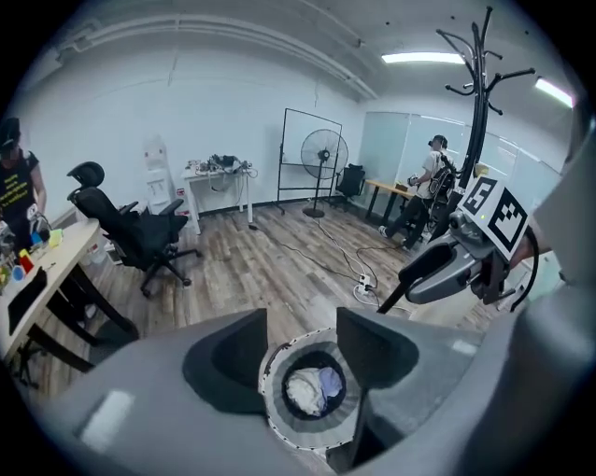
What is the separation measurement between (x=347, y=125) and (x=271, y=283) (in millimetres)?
3506

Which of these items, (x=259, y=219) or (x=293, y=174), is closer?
(x=259, y=219)

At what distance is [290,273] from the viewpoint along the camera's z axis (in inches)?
48.66

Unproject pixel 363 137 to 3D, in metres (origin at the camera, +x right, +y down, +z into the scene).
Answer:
(1.549, -2.381, 2.738)

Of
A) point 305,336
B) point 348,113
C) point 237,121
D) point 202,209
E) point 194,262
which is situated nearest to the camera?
point 305,336

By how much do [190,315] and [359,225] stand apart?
2486 millimetres

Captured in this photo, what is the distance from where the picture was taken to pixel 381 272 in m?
1.339

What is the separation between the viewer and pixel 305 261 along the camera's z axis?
4.539ft

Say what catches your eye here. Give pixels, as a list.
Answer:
- clothes [312,390]

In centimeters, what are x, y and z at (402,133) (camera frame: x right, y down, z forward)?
(206.8, -210.7, 203.3)

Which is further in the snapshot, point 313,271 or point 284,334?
point 313,271

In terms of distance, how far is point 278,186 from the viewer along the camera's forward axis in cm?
228.6

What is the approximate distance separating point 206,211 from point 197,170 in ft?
2.613

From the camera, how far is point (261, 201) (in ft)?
8.294

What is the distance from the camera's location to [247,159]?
200.1 centimetres

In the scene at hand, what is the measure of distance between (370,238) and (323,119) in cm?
214.7

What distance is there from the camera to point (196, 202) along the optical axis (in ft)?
6.140

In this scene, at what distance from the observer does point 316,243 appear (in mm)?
1694
